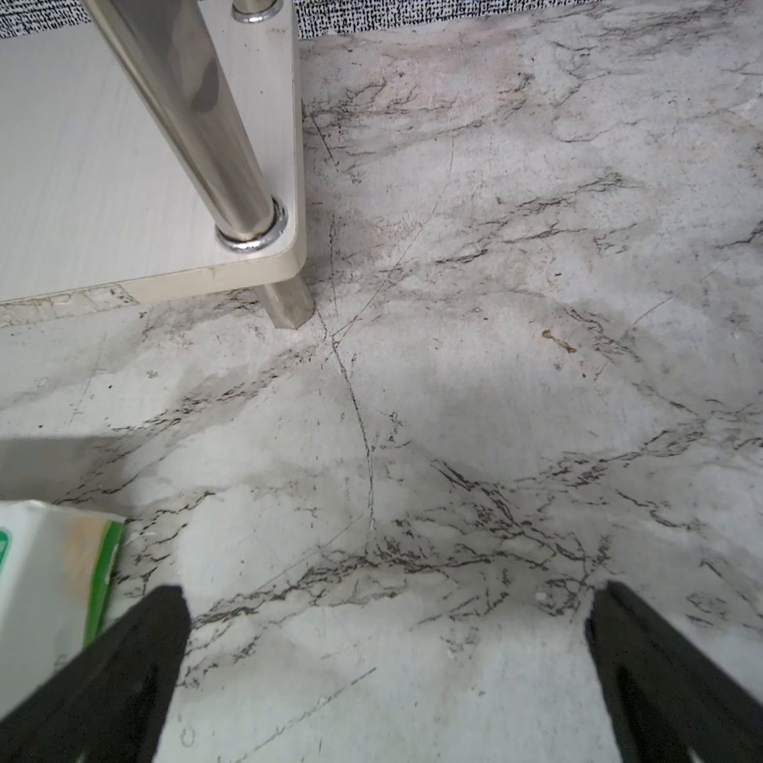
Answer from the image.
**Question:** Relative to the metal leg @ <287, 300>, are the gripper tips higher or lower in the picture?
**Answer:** Lower

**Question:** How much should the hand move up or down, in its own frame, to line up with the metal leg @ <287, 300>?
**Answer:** Up by 2.0 cm

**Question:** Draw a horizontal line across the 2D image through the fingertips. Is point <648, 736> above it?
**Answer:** No

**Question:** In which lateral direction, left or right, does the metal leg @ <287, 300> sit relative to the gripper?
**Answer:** Left

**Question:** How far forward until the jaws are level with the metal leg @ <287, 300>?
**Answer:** Roughly 14.8 cm

